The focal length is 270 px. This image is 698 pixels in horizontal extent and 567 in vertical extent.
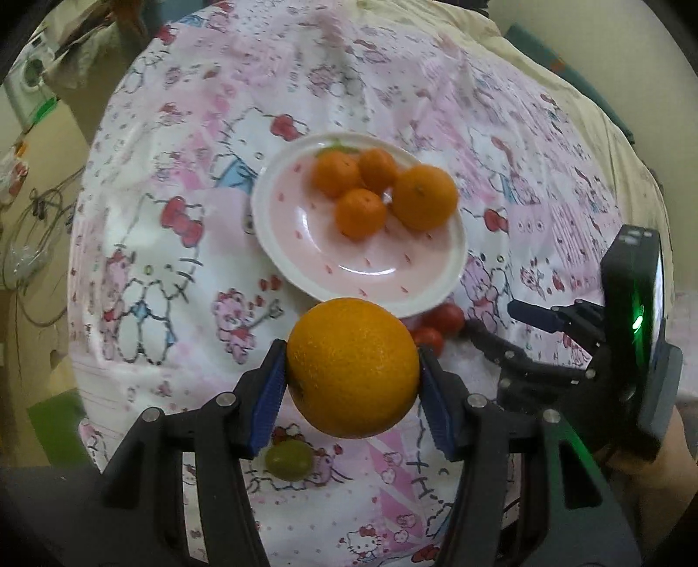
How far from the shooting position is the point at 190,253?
0.176m

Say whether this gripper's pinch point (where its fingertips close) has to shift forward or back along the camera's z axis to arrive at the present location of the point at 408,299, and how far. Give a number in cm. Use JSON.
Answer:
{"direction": "forward", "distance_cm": 7.8}

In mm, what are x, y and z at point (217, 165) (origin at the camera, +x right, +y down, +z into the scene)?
(-119, -102, 203)

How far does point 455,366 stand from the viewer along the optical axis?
0.213 m

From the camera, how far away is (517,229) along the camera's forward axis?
28.8 centimetres

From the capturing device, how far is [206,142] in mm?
205

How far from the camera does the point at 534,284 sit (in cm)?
27.1

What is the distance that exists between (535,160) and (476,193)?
19.5 centimetres

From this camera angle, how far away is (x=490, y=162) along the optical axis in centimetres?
30.4

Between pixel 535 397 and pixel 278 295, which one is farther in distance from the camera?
pixel 278 295

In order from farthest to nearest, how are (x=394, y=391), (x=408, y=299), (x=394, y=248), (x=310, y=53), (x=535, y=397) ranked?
1. (x=310, y=53)
2. (x=394, y=248)
3. (x=408, y=299)
4. (x=535, y=397)
5. (x=394, y=391)

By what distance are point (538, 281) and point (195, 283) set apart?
1.191ft

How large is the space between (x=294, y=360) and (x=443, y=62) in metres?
0.570

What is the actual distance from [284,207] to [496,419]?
0.214 metres

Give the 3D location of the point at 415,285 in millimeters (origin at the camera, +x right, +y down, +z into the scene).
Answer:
(55, 5, 223)

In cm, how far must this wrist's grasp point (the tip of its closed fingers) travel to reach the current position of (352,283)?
9.3

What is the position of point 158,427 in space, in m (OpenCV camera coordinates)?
(-0.057, 0.044, 0.055)

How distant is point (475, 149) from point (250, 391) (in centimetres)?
37.8

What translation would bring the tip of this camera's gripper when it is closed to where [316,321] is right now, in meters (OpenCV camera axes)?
(-0.013, -0.019, -0.028)

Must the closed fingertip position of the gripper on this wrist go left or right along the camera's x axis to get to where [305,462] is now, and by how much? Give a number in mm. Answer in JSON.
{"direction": "left", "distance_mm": 28}

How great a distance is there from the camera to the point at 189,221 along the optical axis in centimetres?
18.3

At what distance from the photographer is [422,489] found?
15.4 cm

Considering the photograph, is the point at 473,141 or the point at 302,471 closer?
the point at 302,471

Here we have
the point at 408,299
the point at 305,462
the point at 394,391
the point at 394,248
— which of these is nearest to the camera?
the point at 394,391

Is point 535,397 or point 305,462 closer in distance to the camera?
point 535,397

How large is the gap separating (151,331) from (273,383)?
0.406ft

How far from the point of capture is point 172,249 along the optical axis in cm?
17.0
